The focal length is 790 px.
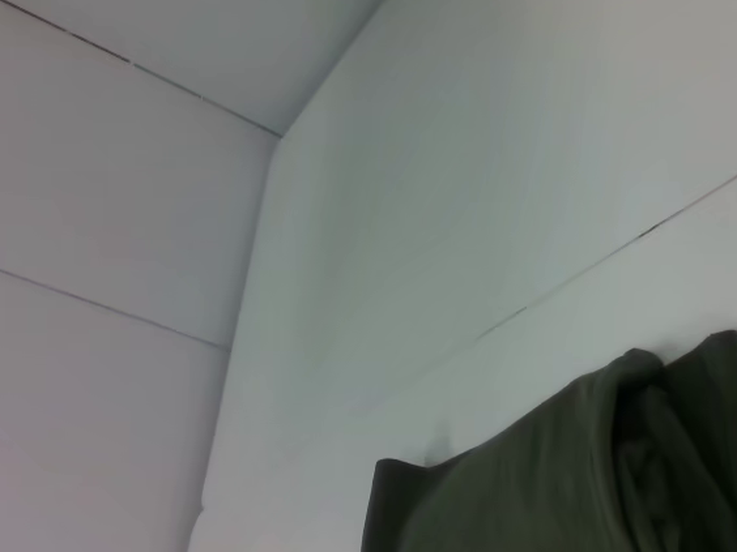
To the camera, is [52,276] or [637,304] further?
[52,276]

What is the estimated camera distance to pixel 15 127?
1053 millimetres

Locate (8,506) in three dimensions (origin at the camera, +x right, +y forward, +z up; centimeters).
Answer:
(-38.6, 86.6, -24.9)

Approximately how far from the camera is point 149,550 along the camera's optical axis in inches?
36.32

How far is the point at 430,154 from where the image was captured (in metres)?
0.729

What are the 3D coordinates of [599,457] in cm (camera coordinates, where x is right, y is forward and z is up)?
(10.1, 34.5, -8.0)

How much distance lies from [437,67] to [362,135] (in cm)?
15.4

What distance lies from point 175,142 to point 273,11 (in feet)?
0.790

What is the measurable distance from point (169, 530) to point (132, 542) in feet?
0.142

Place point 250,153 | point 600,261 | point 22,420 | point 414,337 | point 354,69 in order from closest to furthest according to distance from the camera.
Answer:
point 600,261, point 414,337, point 22,420, point 354,69, point 250,153

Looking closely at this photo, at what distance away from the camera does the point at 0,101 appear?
105.8cm

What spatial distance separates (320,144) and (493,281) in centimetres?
54.9

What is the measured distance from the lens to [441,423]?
0.543 metres

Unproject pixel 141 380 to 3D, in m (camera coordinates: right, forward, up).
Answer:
(-0.282, 0.997, -0.130)

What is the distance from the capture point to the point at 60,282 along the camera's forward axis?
0.998 metres

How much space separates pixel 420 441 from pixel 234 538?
339 millimetres

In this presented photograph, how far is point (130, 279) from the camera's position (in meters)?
1.045

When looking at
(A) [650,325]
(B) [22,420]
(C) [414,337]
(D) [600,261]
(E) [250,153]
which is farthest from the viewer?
(E) [250,153]

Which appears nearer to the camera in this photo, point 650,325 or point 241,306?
point 650,325

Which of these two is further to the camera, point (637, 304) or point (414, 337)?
point (414, 337)

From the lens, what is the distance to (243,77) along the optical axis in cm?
118.0

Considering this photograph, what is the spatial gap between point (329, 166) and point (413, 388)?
451 millimetres

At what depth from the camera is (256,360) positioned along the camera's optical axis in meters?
0.957
